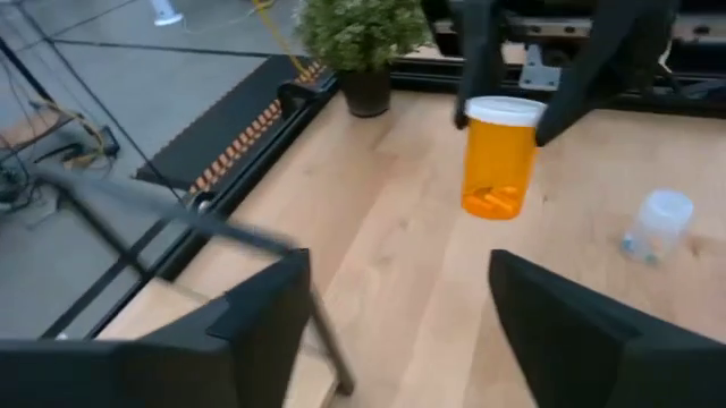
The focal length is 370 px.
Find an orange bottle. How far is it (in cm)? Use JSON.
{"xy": [497, 158], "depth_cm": 20.6}
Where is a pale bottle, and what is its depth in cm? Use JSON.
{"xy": [656, 224], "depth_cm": 29.5}
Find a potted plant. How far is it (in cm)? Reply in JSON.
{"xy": [362, 41], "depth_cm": 42.0}
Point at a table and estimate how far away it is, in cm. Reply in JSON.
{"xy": [374, 227], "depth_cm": 39.6}
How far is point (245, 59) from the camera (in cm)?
282.9
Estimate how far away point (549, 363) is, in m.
0.078
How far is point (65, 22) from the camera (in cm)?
369.8
